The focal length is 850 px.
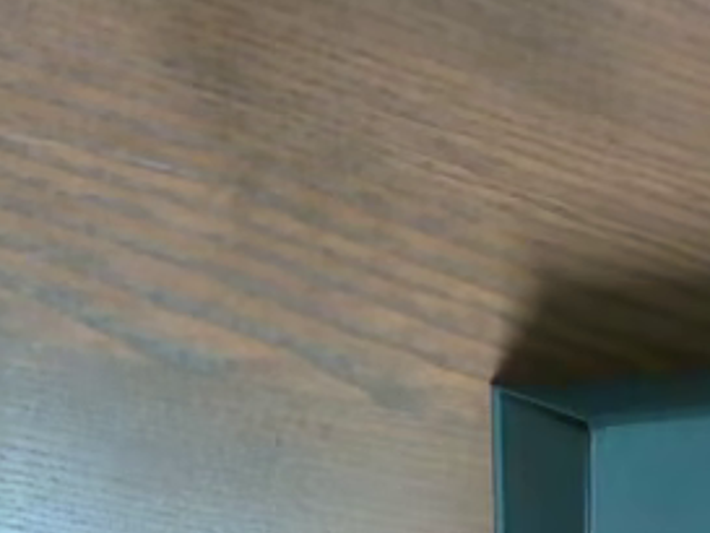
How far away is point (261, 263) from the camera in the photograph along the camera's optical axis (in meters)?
0.324

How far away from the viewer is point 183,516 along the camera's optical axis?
31.6 cm

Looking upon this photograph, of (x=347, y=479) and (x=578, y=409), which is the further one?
(x=347, y=479)

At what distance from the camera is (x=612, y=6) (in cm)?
35.7

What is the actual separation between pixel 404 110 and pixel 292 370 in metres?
0.110

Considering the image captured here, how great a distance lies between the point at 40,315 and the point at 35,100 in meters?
0.077

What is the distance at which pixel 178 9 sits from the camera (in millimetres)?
318

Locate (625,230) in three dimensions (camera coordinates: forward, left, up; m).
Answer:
(0.358, -0.114, 0.015)

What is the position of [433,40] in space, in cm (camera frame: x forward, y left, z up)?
(33.9, -3.1, 8.8)

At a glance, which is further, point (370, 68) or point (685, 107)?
point (685, 107)

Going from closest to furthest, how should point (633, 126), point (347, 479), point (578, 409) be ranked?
point (578, 409) < point (347, 479) < point (633, 126)

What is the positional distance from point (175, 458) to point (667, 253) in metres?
0.221

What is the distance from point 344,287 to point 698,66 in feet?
0.592

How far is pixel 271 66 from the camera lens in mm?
325

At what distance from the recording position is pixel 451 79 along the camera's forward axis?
0.341 m

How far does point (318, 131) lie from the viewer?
0.329 m

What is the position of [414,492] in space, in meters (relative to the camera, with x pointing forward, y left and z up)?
(0.337, -0.024, -0.092)

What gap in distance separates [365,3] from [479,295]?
0.400 feet

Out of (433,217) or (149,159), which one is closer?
(149,159)

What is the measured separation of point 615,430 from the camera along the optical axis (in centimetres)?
26.4

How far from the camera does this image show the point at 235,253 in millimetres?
322

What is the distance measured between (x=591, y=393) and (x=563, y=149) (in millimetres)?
102

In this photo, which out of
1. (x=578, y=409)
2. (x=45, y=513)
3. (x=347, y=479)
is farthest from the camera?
(x=347, y=479)
